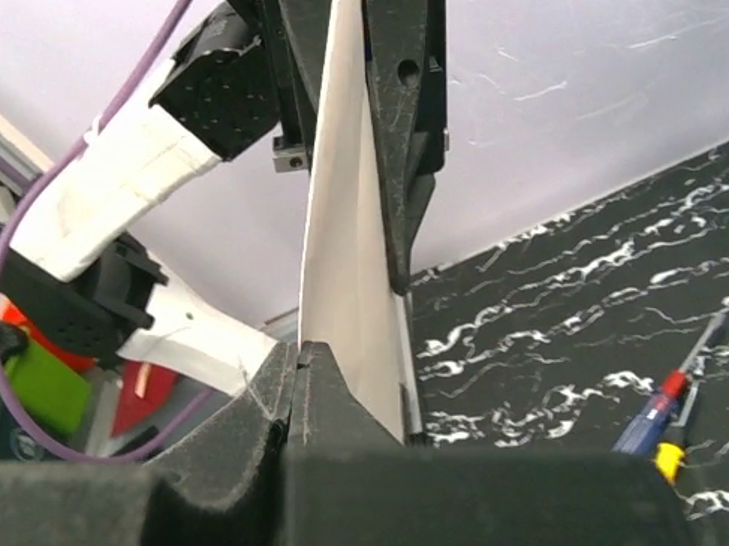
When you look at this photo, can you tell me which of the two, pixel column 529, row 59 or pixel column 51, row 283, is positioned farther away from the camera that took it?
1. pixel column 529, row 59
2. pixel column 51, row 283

1

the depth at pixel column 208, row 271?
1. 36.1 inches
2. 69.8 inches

1

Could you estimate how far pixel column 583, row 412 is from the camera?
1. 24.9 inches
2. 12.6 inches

1

